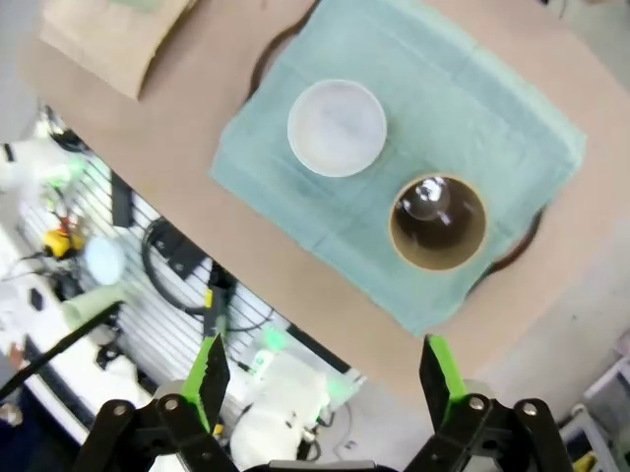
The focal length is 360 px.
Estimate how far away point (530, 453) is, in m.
0.071
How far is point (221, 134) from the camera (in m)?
0.478
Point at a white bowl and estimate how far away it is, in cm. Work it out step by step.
Location: (337, 129)
Edges: (287, 128), (386, 128)
Span in pixels = 386 - 287 = 99 px
Physical span ~ 11.4 cm
Depth = focal length * physical span / span in pixels = 360 * 11.4 / 99 = 41.5 cm
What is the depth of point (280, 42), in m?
0.412
